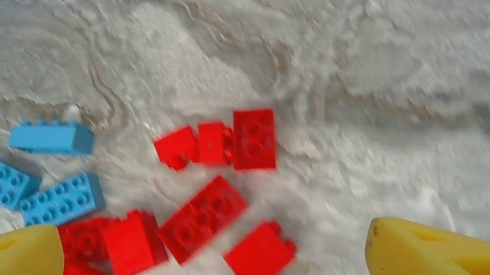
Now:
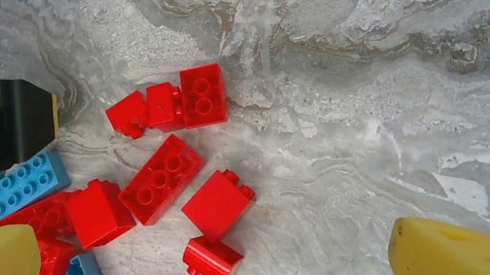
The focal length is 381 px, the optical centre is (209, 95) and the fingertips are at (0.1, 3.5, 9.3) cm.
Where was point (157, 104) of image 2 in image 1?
[208, 142]
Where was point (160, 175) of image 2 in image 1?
[202, 214]
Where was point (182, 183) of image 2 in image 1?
[222, 225]
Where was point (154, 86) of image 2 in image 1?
[206, 124]
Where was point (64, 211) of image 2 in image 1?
[99, 237]
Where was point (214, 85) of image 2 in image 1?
[266, 130]
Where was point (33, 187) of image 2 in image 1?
[69, 206]
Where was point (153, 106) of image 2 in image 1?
[203, 143]
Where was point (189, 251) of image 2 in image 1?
out of view
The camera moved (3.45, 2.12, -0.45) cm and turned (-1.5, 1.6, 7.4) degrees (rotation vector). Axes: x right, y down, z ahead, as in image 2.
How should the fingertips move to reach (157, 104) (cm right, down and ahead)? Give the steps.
Match in image 1: (208, 142)
Lens distortion: small
Without the rotation = (208, 142) rotated by (1.5, -1.6, -7.4) degrees = (203, 132)
Parallax in x = 203 − 157 = 46 px
Pixels from centre = 203 − 209 = -6 px
Depth = (focal length × move right − pixels from centre × move ahead) ÷ parallax = (381 × 3.45 − (-6) × (-0.45)) ÷ 46 = (1314.45 − 2.7) ÷ 46 = 1311.75 ÷ 46 = 28.5 cm
Right of the camera = (x − centre x) × depth ÷ focal length = (157 − 209) × 28.5 ÷ 381 = -3.9 cm
Down from the camera = (y − centre y) × depth ÷ focal length = (104 − 95) × 28.5 ÷ 381 = 0.7 cm
Offset = (right, down, depth) − fingertips = (-3.9, 0.7, 28.5) − (0.1, 3.5, 9.3) = (-4.0, -2.8, 19.2) cm
Between the fingers? no
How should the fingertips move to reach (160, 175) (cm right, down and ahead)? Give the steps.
Match in image 1: (202, 214)
Lens distortion: small
Without the rotation = (202, 214) rotated by (1.5, -1.6, -7.4) degrees = (206, 204)
Parallax in x = 206 − 160 = 46 px
Pixels from centre = 206 − 209 = -3 px
Depth = (focal length × move right − pixels from centre × move ahead) ÷ parallax = (381 × 3.45 − (-3) × (-0.45)) ÷ 46 = (1314.45 − 1.35) ÷ 46 = 1313.1 ÷ 46 = 28.5 cm
Right of the camera = (x − centre x) × depth ÷ focal length = (160 − 209) × 28.5 ÷ 381 = -3.7 cm
Down from the camera = (y − centre y) × depth ÷ focal length = (175 − 95) × 28.5 ÷ 381 = 6.0 cm
Offset = (right, down, depth) − fingertips = (-3.7, 6.0, 28.5) − (0.1, 3.5, 9.3) = (-3.8, 2.5, 19.2) cm
Between the fingers? no
